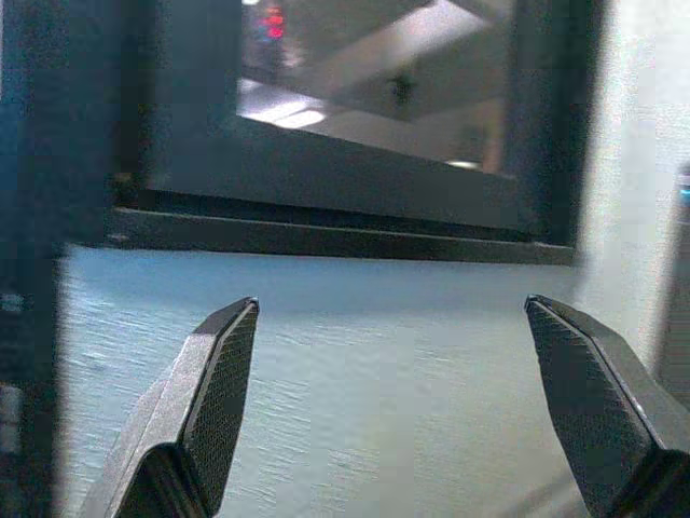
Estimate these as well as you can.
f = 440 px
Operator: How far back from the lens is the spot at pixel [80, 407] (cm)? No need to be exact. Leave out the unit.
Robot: 28
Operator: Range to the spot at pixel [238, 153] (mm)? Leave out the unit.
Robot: 336
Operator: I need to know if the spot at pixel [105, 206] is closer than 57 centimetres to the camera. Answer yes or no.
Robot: yes
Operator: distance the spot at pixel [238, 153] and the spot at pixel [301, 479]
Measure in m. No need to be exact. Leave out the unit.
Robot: 0.30
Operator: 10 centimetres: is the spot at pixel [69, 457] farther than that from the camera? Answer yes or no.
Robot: yes
